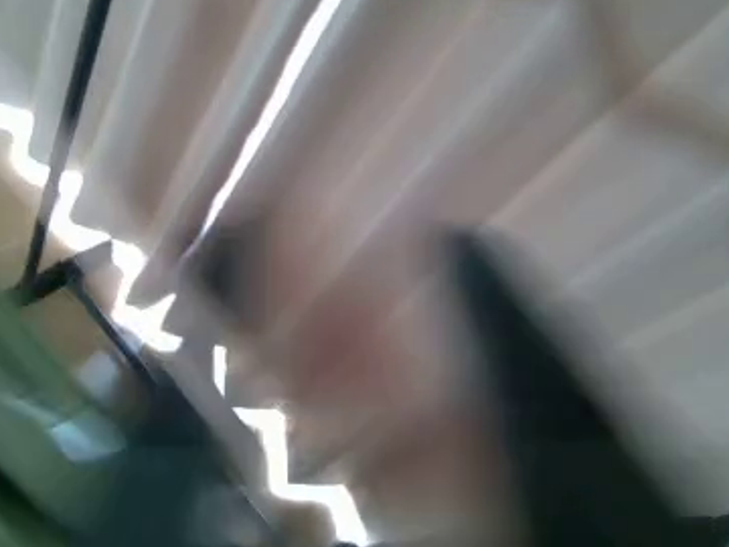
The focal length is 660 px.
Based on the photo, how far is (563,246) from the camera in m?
0.688

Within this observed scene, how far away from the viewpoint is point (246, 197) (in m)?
0.873

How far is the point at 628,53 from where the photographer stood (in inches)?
21.64

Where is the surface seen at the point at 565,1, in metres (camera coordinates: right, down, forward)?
(0.162, -0.220, 0.546)

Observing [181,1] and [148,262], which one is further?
[148,262]

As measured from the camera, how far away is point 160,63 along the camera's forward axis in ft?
2.614

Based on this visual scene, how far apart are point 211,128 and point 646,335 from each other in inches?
21.97

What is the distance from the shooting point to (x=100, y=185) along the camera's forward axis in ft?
3.375

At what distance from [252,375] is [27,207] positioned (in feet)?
1.718

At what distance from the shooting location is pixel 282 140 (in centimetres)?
77.9

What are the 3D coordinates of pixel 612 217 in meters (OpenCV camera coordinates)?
(0.233, -0.053, 0.647)

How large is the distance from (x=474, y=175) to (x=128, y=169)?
54.5 cm

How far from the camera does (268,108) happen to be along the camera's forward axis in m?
0.759

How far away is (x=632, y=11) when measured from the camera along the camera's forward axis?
0.529m

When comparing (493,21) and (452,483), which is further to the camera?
(452,483)

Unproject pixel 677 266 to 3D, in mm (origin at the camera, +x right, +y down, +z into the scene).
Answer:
(290, -7, 642)

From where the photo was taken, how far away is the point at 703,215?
1.985 ft

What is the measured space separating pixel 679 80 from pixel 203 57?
1.627 feet

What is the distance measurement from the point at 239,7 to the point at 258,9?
0.021 meters

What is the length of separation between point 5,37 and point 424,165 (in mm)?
715

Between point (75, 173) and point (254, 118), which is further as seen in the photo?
point (75, 173)
